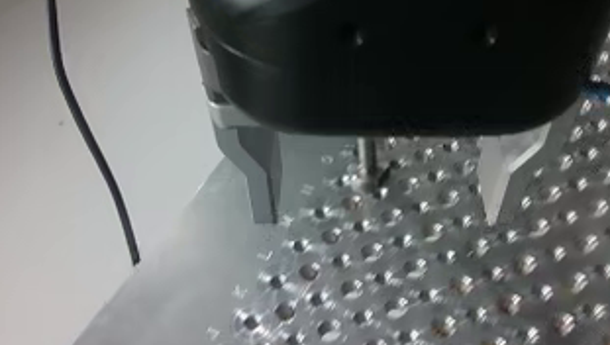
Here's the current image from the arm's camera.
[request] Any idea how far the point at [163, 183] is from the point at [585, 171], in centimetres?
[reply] 87.2 cm
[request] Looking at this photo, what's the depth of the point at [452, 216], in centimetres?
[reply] 26.3 cm
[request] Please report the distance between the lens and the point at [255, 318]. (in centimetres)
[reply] 24.4 cm
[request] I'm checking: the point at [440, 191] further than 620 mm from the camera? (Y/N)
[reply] N
